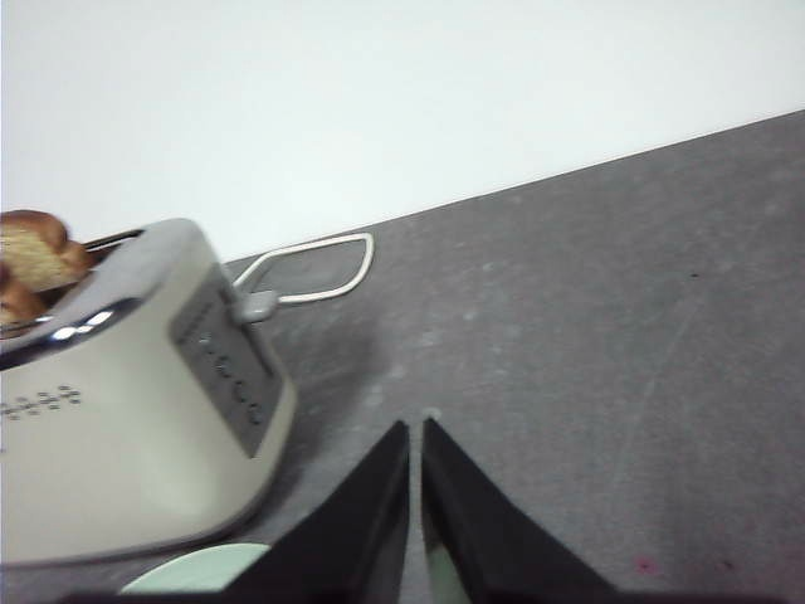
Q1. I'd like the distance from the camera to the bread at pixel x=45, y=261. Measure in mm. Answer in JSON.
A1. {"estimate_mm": 377}

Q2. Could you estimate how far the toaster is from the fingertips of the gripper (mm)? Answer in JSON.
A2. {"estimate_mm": 244}

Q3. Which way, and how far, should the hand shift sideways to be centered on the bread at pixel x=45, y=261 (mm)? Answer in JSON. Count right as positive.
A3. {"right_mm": -243}

